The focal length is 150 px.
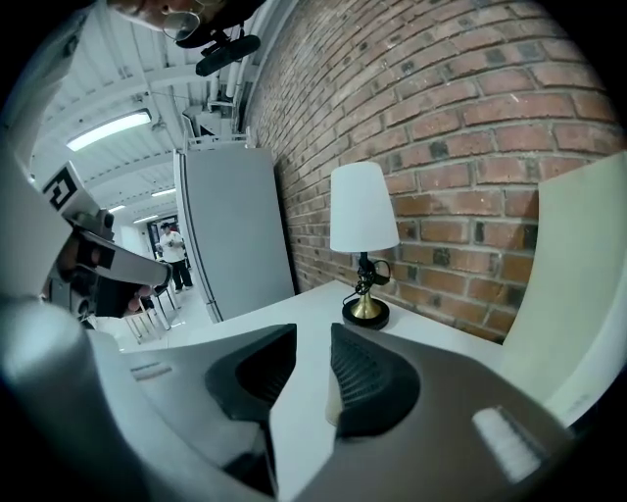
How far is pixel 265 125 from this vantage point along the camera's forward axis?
0.964 metres

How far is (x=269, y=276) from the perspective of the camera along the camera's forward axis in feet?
2.927

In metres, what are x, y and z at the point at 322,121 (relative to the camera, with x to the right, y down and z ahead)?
(0.041, -0.510, 0.475)

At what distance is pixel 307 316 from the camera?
1.440 feet

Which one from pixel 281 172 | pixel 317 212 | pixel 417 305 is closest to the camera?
pixel 417 305

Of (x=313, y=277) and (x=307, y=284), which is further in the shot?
(x=307, y=284)

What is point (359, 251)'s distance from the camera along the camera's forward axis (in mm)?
271

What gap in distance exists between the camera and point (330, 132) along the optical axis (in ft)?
1.518

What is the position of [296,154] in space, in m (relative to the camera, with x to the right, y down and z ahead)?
(-0.084, -0.505, 0.699)

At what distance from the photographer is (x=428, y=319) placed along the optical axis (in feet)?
1.032

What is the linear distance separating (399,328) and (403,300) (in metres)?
0.101

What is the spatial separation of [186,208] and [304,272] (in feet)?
2.518

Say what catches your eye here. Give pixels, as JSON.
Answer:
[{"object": "person", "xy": [172, 254]}]

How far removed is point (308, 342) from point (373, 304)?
196mm

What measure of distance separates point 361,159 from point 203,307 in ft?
8.901

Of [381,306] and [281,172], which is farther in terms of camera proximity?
[281,172]

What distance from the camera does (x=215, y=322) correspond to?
0.727 m

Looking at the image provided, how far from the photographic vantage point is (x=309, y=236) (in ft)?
2.588
